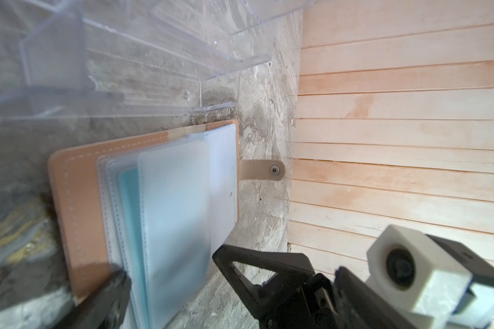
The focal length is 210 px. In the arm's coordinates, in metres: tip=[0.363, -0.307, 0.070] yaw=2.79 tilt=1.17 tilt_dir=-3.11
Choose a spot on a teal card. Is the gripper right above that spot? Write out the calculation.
Teal card: at (128, 210)
Going straight down, the gripper lands at: (160, 255)
Error right in the picture: about -0.018 m
Error up in the picture: about 0.030 m
Picture right, in the arm's axes = (cos(yaw), sin(yaw)) = (cos(2.79), sin(2.79)) = (-0.939, 0.344)
Picture up, in the arm's axes = (-sin(yaw), cos(yaw)) = (-0.344, -0.939)
Move = error right * picture right + error up * picture up = -0.018 * (-0.939, 0.344) + 0.030 * (-0.344, -0.939) = (0.007, -0.034) m
Target = tip + move = (0.363, -0.307) + (0.007, -0.034) = (0.370, -0.341) m
Distance to move = sqrt(0.007^2 + (-0.034)^2) = 0.035 m
Lined up (within 0.02 m)? 0.035 >= 0.02, so no
